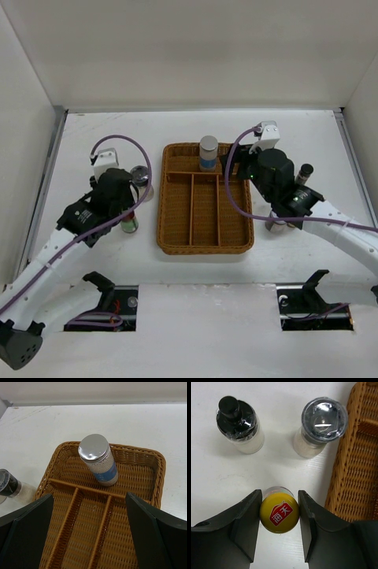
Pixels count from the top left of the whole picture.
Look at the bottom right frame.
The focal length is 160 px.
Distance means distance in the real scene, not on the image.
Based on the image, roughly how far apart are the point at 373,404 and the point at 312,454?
190mm

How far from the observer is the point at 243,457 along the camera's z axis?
0.338 meters

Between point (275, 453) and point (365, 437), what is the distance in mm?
192

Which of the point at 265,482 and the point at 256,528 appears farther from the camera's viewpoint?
the point at 265,482

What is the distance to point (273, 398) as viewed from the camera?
0.349m

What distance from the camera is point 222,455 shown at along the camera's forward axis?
33.7cm

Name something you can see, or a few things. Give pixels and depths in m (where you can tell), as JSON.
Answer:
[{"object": "green-red bottle", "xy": [279, 512], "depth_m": 0.127}, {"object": "brown wicker tray", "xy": [351, 469]}]

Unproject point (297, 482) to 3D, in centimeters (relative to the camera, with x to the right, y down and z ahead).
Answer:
(2.7, 1.3, 34.0)

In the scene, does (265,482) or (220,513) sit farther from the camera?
(265,482)

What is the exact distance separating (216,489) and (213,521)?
0.276 metres

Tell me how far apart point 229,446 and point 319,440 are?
0.664ft

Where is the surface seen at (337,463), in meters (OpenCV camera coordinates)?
(0.100, -0.022, 0.306)

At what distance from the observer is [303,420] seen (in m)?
0.216

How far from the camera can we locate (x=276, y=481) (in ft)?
1.109

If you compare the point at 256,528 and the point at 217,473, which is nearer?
the point at 256,528

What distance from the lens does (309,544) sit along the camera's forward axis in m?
0.076

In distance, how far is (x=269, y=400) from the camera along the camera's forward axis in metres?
0.348

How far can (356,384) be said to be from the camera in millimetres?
302
